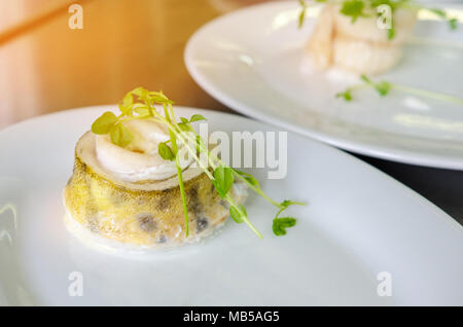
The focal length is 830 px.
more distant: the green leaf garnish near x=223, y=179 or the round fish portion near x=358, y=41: The round fish portion.
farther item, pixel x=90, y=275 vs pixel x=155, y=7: Pixel x=155, y=7.
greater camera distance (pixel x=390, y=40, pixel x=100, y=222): Pixel x=390, y=40.
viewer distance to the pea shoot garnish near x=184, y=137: 13.6 in.
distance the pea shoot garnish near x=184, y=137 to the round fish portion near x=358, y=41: 8.3 in.
